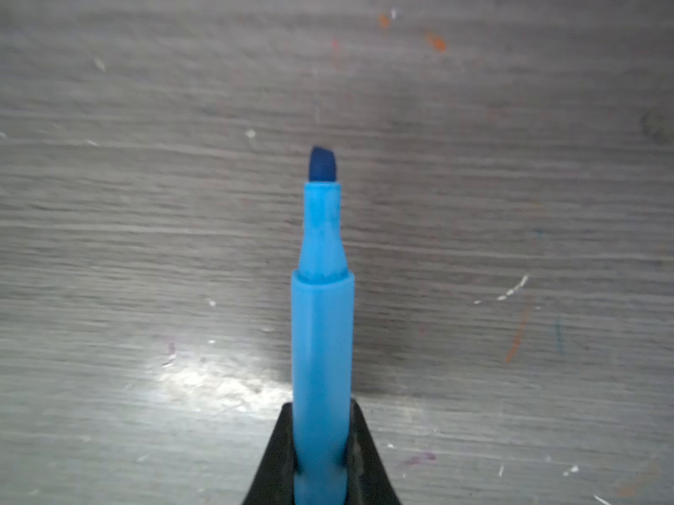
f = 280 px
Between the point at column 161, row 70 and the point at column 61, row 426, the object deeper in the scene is the point at column 61, row 426.
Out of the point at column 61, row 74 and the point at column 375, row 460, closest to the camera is the point at column 375, row 460.
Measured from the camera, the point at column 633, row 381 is 10.7 cm away.
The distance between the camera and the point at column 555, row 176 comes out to 9.6 cm.
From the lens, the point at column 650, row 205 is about 9.8 cm away.
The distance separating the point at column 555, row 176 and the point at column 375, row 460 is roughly 9.7 cm.
